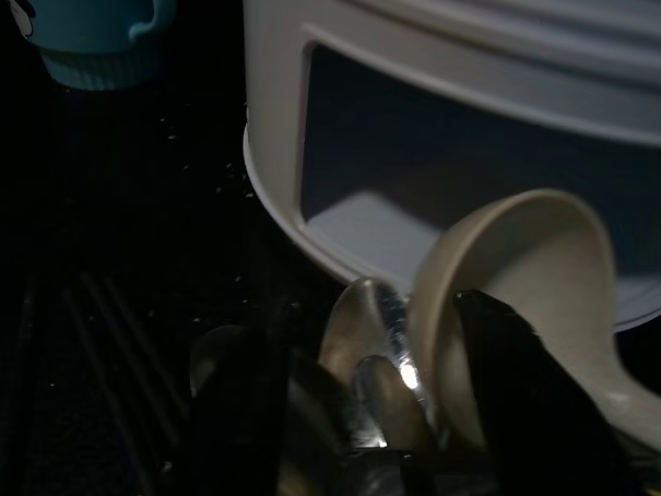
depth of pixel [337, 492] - 10 centimetres
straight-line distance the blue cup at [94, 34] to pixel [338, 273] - 19 centimetres
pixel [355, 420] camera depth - 11 centimetres
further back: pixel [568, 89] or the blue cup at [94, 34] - The blue cup at [94, 34]
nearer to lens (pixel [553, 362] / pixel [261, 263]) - Pixel [553, 362]
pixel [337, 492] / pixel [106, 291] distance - 13 centimetres
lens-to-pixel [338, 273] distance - 18 centimetres
